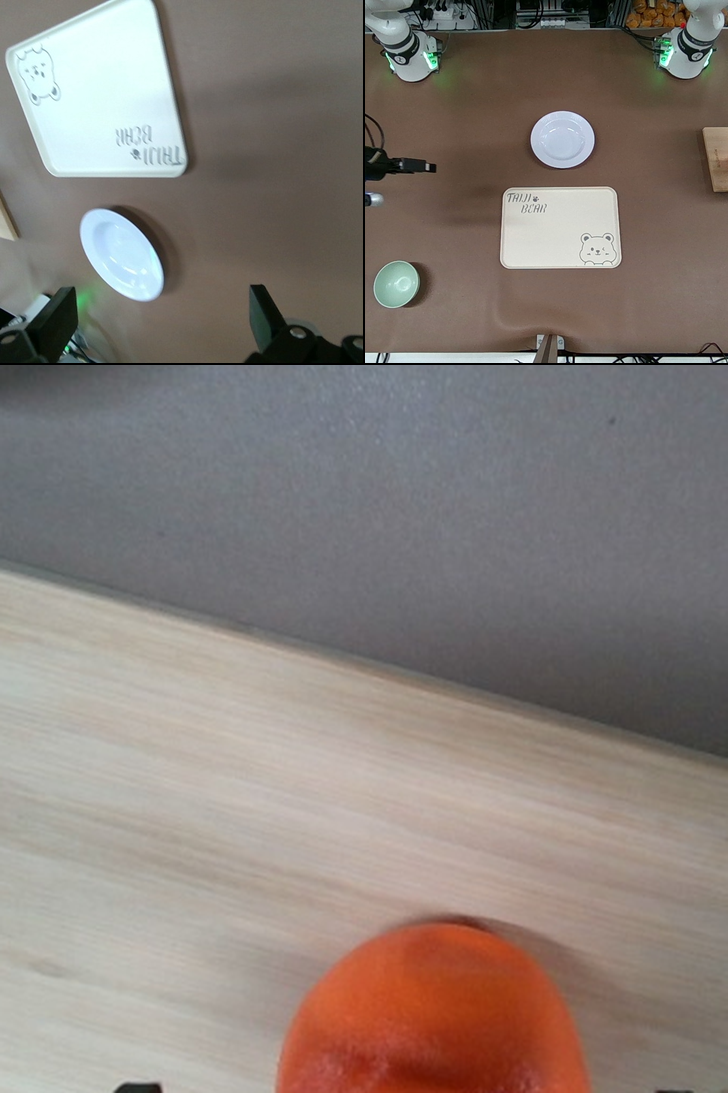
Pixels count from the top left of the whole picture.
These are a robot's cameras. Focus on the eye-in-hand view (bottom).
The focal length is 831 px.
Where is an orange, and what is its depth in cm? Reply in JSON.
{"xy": [434, 1085], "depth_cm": 17.5}
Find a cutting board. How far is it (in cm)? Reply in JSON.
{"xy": [305, 899], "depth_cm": 22.2}
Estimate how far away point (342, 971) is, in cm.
19.5
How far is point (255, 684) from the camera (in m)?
0.205
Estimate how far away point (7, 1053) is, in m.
0.248
